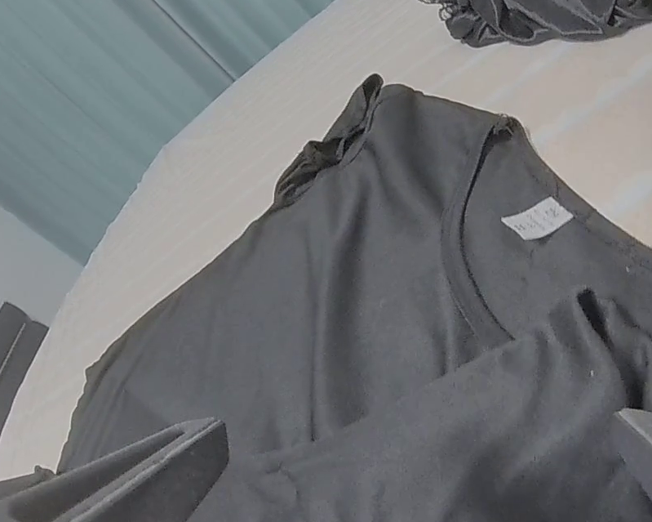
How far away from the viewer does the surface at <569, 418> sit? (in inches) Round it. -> I'd say 5 inches.
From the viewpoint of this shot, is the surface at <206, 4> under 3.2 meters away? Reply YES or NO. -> YES
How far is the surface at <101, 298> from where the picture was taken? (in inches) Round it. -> 32 inches.
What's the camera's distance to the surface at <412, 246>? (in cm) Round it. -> Depth: 25 centimeters.
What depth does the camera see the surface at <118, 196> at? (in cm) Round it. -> About 221 centimeters from the camera.
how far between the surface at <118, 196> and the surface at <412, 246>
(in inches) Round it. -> Close to 91 inches.
